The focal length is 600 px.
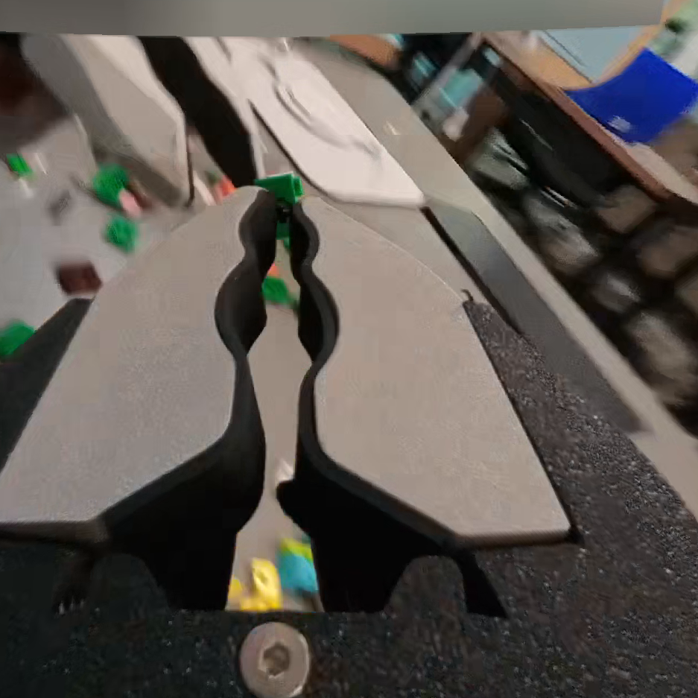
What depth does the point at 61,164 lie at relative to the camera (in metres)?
0.279

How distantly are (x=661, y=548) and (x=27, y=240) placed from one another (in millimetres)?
248

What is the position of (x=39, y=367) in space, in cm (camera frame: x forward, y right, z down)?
(7.9, -4.3, 0.2)

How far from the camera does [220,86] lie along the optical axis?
0.562 ft

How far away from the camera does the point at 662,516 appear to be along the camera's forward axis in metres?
0.073

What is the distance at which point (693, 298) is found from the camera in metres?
3.759

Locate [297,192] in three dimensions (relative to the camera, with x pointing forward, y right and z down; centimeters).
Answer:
(13.7, -1.3, -3.8)

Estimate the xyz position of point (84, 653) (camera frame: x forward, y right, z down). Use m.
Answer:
(0.052, -0.022, 0.024)

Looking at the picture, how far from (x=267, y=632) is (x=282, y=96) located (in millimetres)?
509

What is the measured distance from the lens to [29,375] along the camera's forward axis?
78mm

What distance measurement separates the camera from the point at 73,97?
13.2 cm

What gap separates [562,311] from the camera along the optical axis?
60.6 cm

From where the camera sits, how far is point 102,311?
0.087 meters

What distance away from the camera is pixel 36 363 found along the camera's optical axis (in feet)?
0.261

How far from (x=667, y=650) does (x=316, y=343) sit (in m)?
0.058
